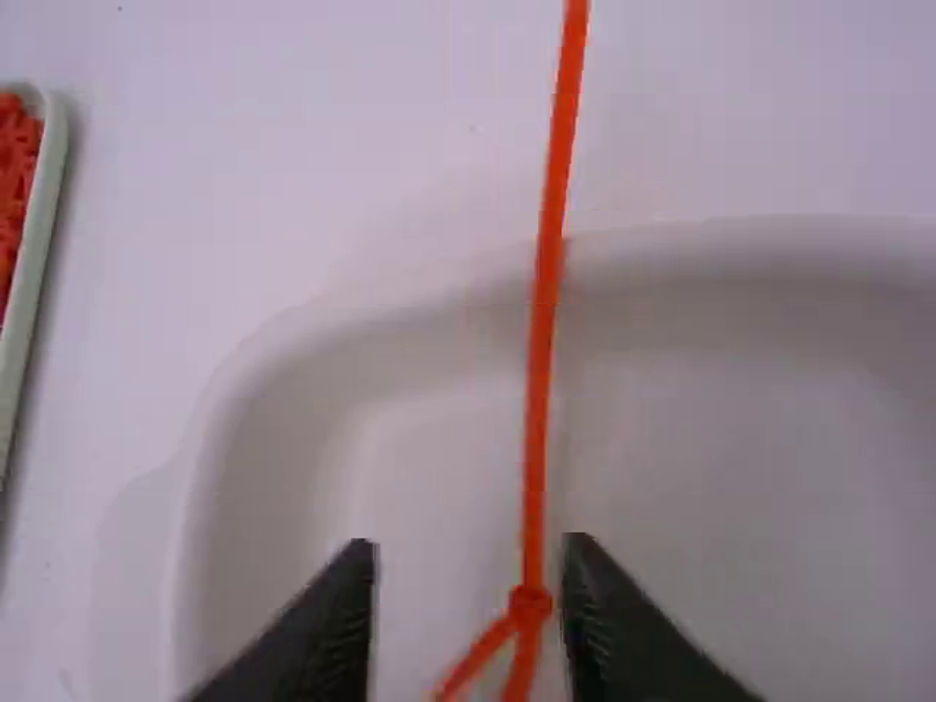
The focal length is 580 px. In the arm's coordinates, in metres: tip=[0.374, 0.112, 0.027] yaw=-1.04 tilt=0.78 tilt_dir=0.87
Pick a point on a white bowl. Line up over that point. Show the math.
White bowl: at (294, 440)
Where the gripper would land: (547, 549)
Error right in the picture ~ -0.069 m
Error up in the picture ~ 0.030 m
Picture right, in the arm's axes = (cos(yaw), sin(yaw)) = (cos(-1.04), sin(-1.04)) = (0.506, -0.862)
Picture up, in the arm's axes = (-sin(yaw), cos(yaw)) = (0.862, 0.506)
Move = error right * picture right + error up * picture up = -0.069 * (0.506, -0.862) + 0.030 * (0.862, 0.506) = (-0.009, 0.075) m
Goal = tip + move = (0.374, 0.112) + (-0.009, 0.075) = (0.365, 0.187) m
Length of the move = sqrt((-0.009)**2 + 0.075**2) = 0.076 m
Lined up to begin with (within 0.02 m)? 0.076 >= 0.02, so no
